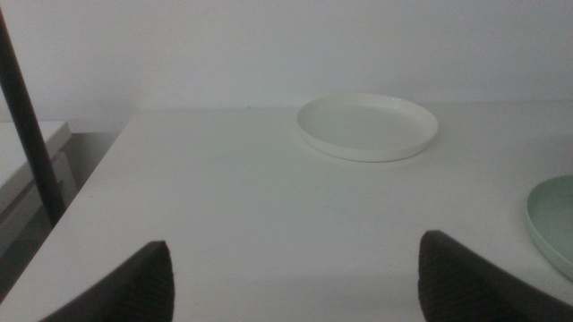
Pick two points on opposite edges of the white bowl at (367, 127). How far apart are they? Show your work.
Real size ≈ 18.0 cm
Edge pixels: (299, 128), (438, 128)
Apparent size = 438 - 299 = 139 px
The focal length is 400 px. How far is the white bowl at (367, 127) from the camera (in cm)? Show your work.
Depth = focal length * real size / apparent size = 400 * 18.0 / 139 = 51.8 cm
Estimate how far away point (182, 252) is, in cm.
35.6
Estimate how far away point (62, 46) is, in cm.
58.8
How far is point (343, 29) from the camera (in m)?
0.58
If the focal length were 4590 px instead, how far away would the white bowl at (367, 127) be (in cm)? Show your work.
Depth = focal length * real size / apparent size = 4590 * 18.0 / 139 = 594.4 cm
